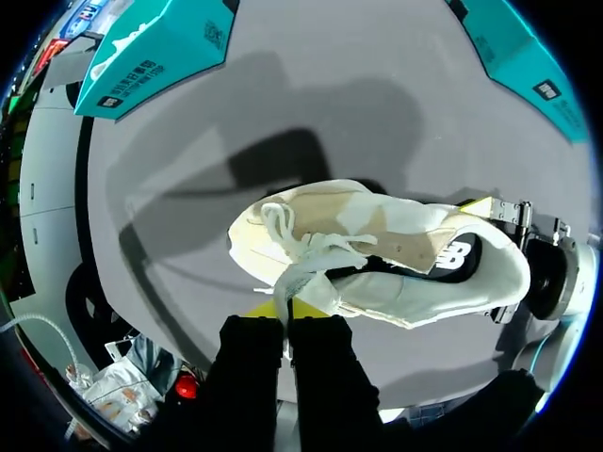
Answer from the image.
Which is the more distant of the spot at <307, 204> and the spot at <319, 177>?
The spot at <319, 177>.
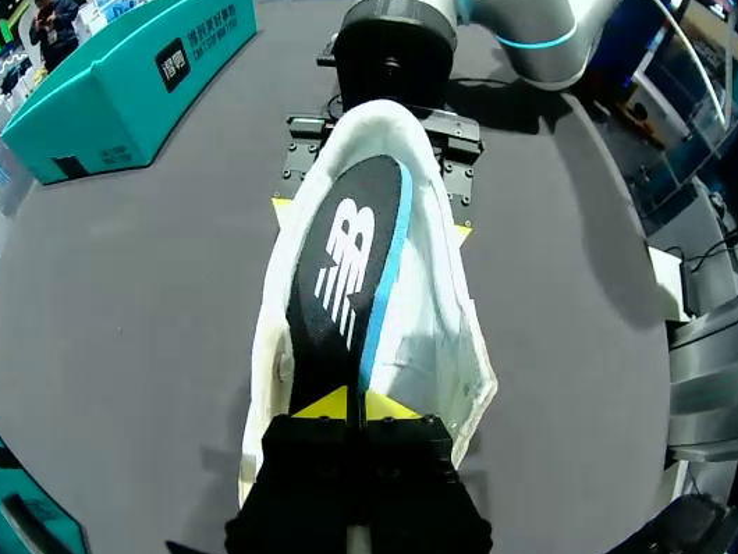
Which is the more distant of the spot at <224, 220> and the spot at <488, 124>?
The spot at <488, 124>.
